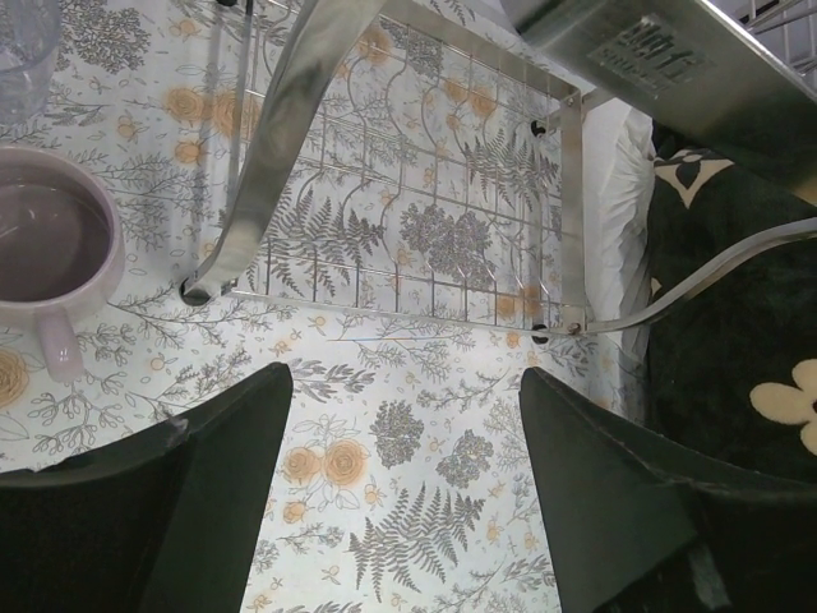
[INFO] side offset from the jaws to the lilac mug: Left: 24 cm.
[INFO] the chrome rail at (327, 28) left-right relation to gripper: Left.
[INFO] fingertip approach distance the lilac mug: 18 cm.
[INFO] the chrome rail at (327, 28) depth from viewpoint: 16 cm.
